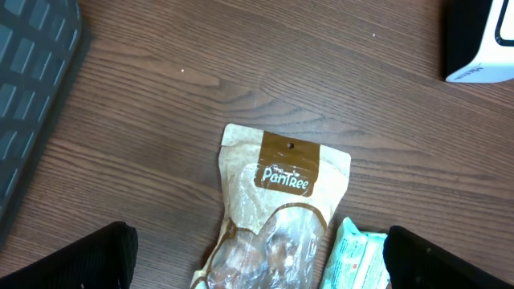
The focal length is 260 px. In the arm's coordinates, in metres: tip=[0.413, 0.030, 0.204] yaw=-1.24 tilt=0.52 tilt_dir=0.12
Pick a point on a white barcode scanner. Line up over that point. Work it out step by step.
White barcode scanner: at (479, 18)
Spot straight below the gripper: (236, 185)
Offset right in the picture: about 0.257 m
Offset up in the picture: about 0.180 m
Picture right, in the arm's axes = (cos(yaw), sin(yaw)) = (cos(-1.24), sin(-1.24)) = (0.325, -0.946)
Picture up, in the arm's axes = (-sin(yaw), cos(yaw)) = (0.946, 0.325)
Move = offset right * picture right + offset up * picture up = 0.257 * (0.325, -0.946) + 0.180 * (0.946, 0.325) = (0.254, -0.185) m
Target = tip + move = (0.413, 0.030) + (0.254, -0.185) = (0.667, -0.155) m
Distance to move = sqrt(0.254^2 + (-0.185)^2) = 0.314 m
Lined up before moving (within 0.02 m)? 0.314 >= 0.02, so no
